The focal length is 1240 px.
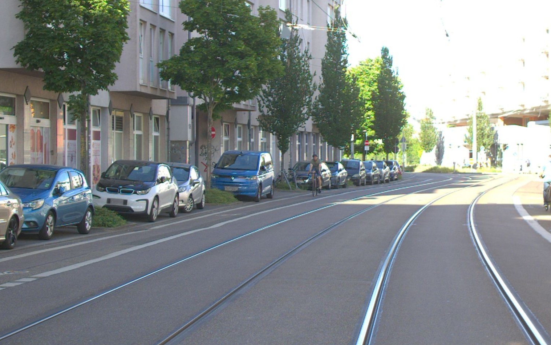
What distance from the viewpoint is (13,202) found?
2171cm

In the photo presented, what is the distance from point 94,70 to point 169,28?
51.1 ft

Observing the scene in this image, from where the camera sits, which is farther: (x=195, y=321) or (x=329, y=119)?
(x=329, y=119)

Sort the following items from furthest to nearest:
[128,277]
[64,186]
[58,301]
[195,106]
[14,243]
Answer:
[195,106], [64,186], [14,243], [128,277], [58,301]

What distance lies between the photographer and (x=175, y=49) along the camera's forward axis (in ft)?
154

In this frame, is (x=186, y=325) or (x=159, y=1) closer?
(x=186, y=325)

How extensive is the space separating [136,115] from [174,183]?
39.7ft

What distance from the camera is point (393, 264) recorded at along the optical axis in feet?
59.1

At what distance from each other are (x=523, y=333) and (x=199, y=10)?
3435 cm

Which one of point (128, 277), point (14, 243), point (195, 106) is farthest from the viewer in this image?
point (195, 106)

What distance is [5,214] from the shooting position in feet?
69.5

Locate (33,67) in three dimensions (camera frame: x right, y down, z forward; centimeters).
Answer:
(-617, -266, 3165)

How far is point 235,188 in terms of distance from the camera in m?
45.0

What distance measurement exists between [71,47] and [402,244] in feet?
37.8

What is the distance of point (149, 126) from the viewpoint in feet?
158

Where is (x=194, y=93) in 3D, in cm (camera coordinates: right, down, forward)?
(-343, -334, 5283)

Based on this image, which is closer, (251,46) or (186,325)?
(186,325)

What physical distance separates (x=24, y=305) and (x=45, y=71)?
21.2 metres

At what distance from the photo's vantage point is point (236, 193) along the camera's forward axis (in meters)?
44.7

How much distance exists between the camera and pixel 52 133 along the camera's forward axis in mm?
36788

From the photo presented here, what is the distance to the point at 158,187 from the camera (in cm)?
3303

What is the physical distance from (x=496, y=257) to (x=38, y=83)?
1880 centimetres

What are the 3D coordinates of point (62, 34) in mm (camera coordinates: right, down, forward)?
(-5161, -3313, 30122)
